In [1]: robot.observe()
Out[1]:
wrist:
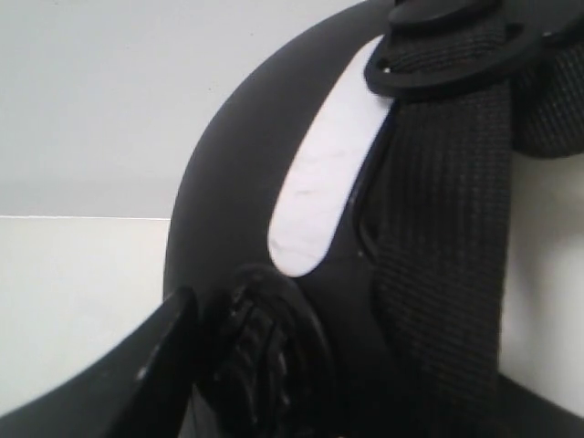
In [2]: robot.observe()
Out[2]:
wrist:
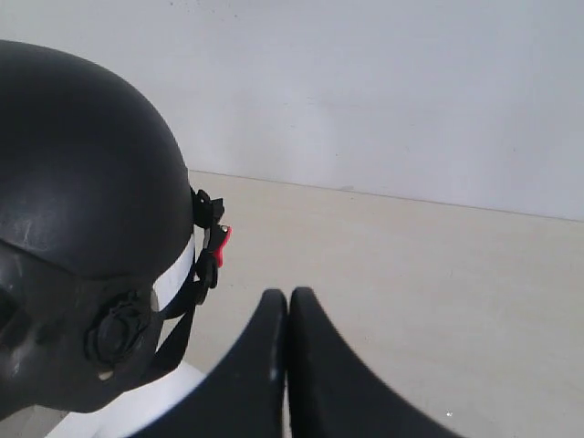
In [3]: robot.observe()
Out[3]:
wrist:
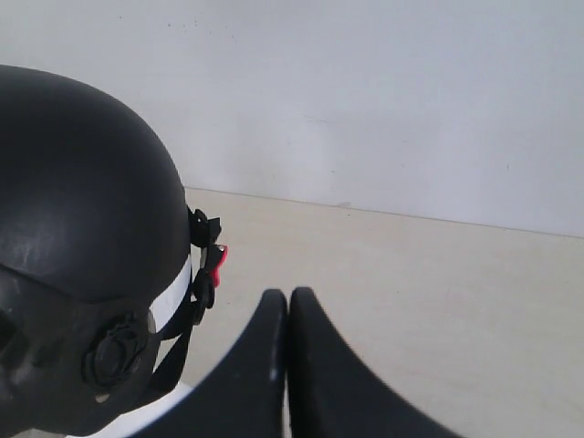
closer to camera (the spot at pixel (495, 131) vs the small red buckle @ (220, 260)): small red buckle @ (220, 260)
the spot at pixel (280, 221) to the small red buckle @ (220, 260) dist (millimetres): 399
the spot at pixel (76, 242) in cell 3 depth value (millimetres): 189
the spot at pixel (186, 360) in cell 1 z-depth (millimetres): 99
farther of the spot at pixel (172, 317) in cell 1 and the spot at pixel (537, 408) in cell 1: spot at pixel (172, 317) in cell 1
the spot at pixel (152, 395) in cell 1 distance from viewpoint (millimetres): 78
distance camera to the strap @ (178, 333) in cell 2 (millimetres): 253
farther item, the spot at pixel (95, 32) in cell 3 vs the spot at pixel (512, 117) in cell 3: spot at pixel (95, 32) in cell 3
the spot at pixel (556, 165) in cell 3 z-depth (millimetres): 529
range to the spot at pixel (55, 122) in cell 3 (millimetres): 201
